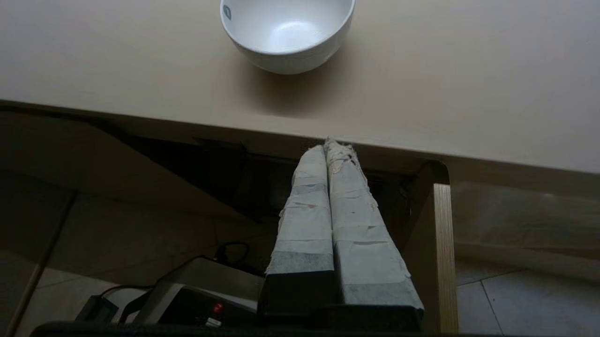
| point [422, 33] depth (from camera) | 11 in |
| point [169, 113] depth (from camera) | 11 in |
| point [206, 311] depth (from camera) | 36 in |
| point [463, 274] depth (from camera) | 41 in |
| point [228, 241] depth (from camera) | 46 in |
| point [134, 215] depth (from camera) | 49 in |
